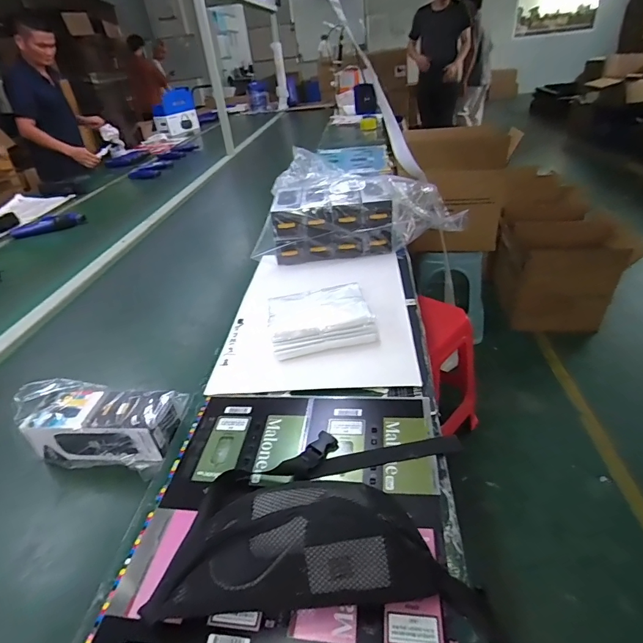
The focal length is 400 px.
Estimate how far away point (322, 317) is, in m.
0.747
